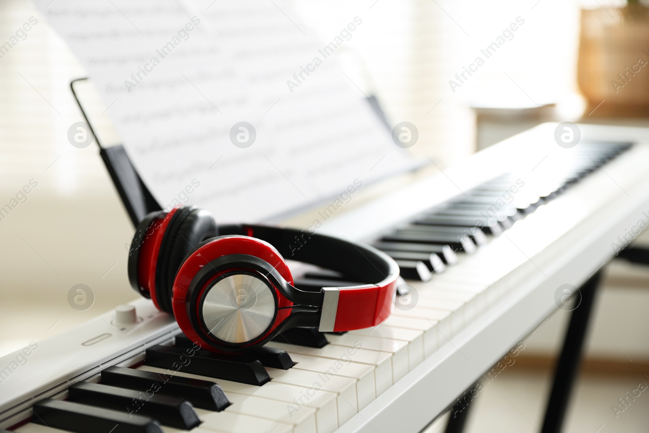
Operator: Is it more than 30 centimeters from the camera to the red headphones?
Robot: yes
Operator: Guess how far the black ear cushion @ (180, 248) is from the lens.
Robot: Depth: 55.7 centimeters.
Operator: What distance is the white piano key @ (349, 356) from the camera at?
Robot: About 56.1 centimeters.
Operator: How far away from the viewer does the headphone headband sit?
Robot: Its depth is about 66.3 centimeters.
